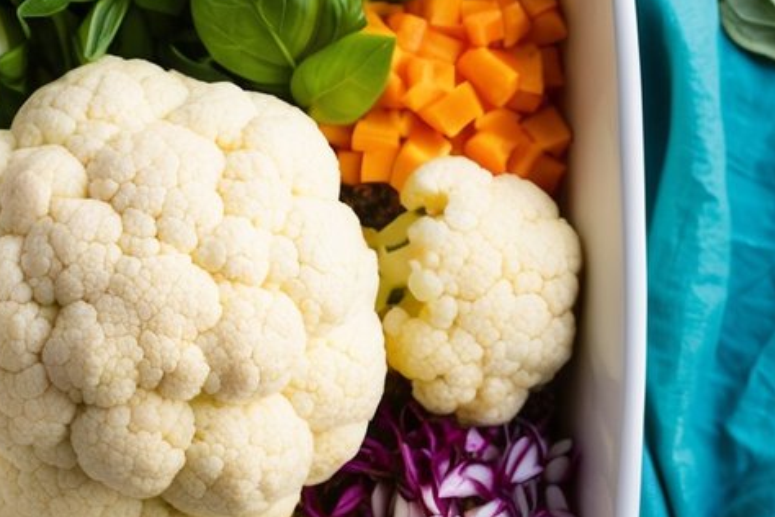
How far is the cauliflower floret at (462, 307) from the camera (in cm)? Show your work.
Endpoints: (469, 160), (469, 425)
Actual size ~ 7.4 cm
Apparent size = 425 - 160 = 265 px
Focal length ~ 3160 px
Distance = focal length * actual size / apparent size = 3160 * 7.4 / 265 = 88.2 cm
